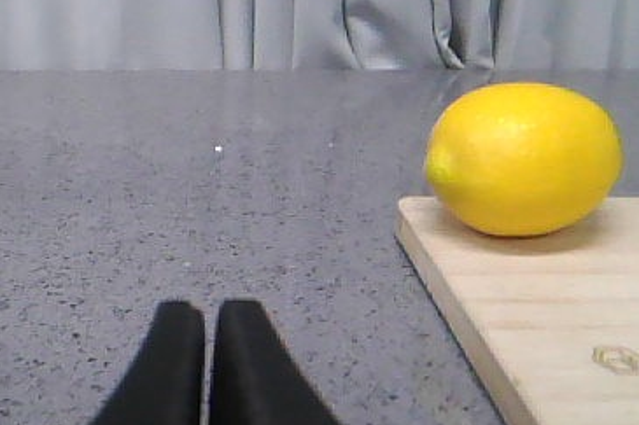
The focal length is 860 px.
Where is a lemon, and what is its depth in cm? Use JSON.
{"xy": [522, 160], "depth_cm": 34.4}
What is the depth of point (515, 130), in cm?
35.0
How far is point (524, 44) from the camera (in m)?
0.742
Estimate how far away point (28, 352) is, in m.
0.321
